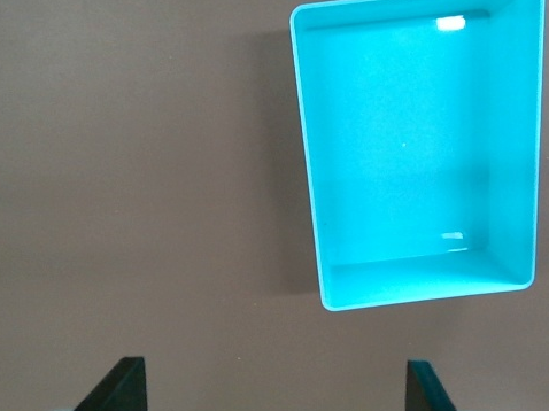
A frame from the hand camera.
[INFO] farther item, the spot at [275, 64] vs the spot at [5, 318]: spot at [5, 318]
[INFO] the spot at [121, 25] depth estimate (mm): 521
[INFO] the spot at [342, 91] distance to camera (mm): 527
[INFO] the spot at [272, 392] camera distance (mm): 645
